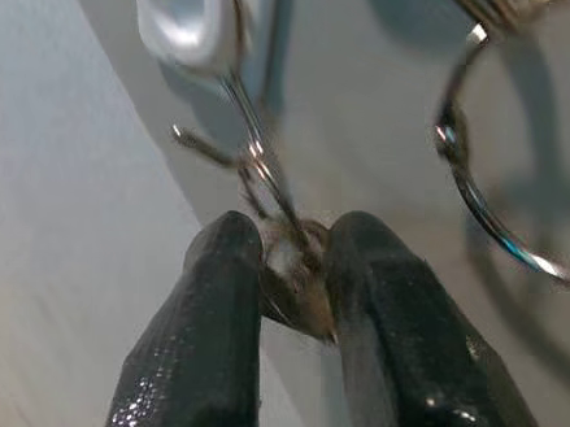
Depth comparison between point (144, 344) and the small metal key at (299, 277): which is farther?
small metal key at (299, 277)

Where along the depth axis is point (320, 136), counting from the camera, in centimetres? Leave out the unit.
11.6

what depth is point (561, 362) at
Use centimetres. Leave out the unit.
9.7

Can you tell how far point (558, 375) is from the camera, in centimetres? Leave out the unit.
9.9

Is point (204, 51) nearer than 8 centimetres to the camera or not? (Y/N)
N.

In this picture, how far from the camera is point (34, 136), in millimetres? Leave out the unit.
236

